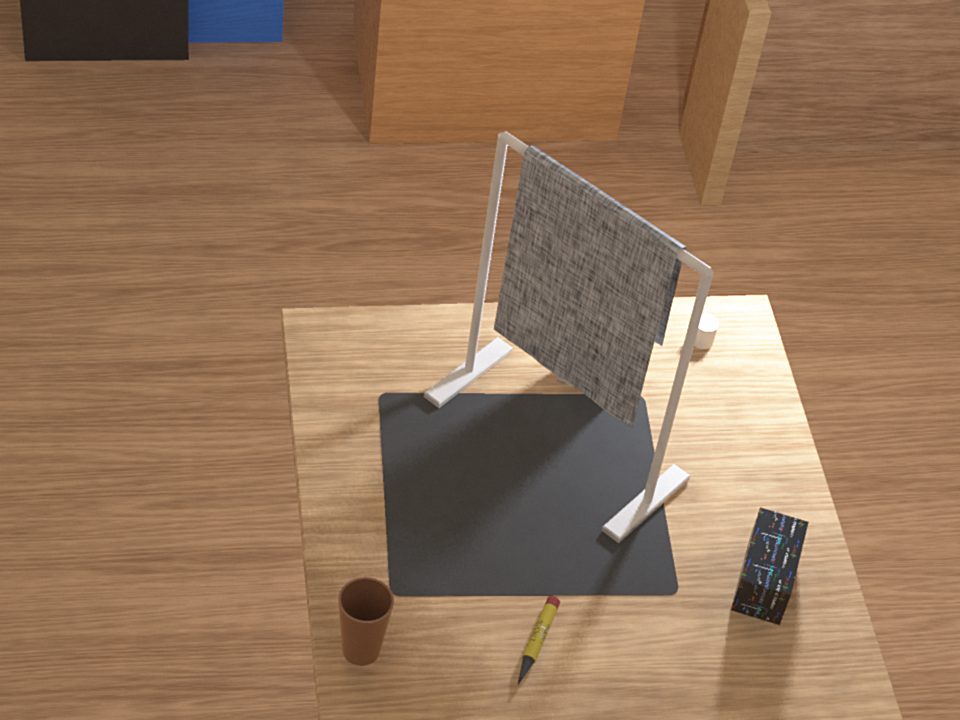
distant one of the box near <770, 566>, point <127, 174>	Point <127, 174>
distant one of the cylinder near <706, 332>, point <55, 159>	Point <55, 159>
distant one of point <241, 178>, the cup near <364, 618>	Point <241, 178>
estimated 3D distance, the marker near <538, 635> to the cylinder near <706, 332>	0.60 meters
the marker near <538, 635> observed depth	2.56 meters
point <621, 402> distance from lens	2.63 meters
